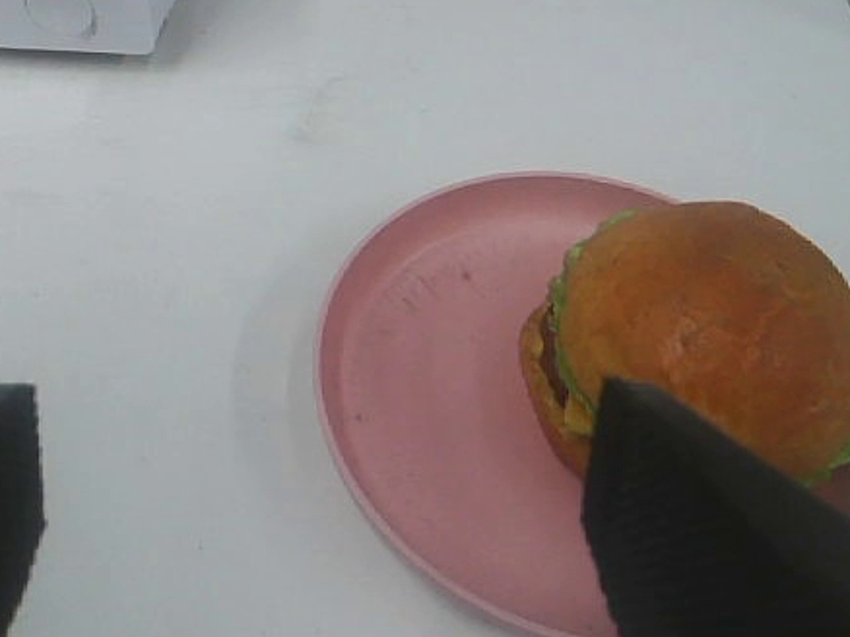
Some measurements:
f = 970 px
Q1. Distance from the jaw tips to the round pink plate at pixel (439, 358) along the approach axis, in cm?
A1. For the fingertips to be even with the round pink plate at pixel (439, 358), the arm must advance 25.8 centimetres.

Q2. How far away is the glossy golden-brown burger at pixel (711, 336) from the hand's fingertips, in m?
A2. Right now, the glossy golden-brown burger at pixel (711, 336) is 0.212 metres from the gripper tips.

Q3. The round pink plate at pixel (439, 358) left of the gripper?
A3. no

